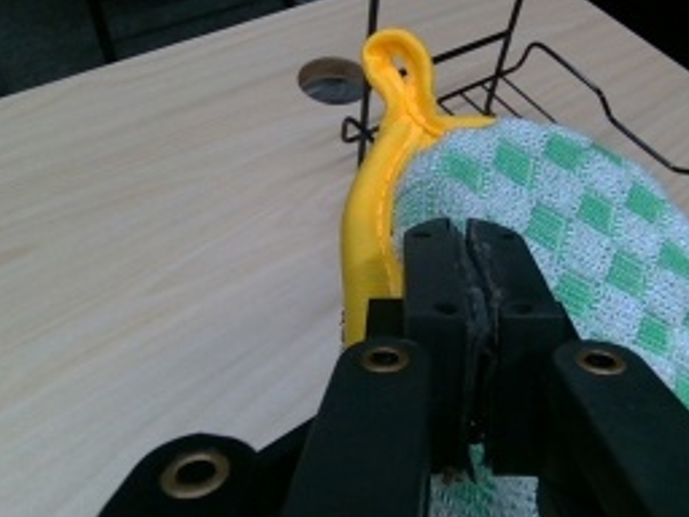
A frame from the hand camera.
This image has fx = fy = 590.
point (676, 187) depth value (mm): 355
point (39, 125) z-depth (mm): 359
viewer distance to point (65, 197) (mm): 329
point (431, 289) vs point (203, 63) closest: point (431, 289)
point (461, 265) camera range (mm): 97
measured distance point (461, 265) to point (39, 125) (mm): 337
